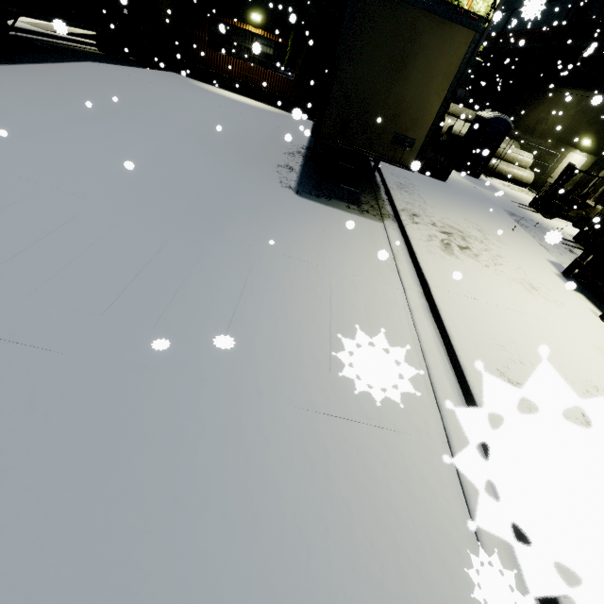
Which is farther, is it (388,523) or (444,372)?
(444,372)

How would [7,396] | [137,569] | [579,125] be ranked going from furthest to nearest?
[579,125]
[7,396]
[137,569]

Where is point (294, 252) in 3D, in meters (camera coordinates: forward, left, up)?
(5.77, 0.14, 0.95)

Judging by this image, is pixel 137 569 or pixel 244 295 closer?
pixel 137 569

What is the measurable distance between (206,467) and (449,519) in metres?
2.40

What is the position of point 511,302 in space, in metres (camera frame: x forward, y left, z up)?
(6.22, -4.31, -0.01)

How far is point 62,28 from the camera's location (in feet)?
12.6

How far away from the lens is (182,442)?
277 cm

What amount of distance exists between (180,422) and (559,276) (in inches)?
391

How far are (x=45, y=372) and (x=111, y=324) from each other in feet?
2.52

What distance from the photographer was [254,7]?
1678 cm

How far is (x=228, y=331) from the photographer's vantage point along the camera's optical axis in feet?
12.7

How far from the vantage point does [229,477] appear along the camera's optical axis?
2666mm

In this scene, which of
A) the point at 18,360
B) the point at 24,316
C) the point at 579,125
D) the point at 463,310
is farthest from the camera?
the point at 579,125

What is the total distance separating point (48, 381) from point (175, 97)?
12.8 m

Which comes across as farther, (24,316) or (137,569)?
(24,316)

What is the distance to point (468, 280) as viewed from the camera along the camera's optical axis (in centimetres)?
644

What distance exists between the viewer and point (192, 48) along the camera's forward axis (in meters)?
18.3

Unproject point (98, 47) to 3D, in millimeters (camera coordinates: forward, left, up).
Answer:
(15945, 10738, 13429)

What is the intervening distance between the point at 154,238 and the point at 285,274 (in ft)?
7.18

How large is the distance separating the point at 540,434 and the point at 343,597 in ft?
9.74

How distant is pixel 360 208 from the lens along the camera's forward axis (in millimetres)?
8562

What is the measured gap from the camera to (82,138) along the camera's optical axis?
6852 millimetres
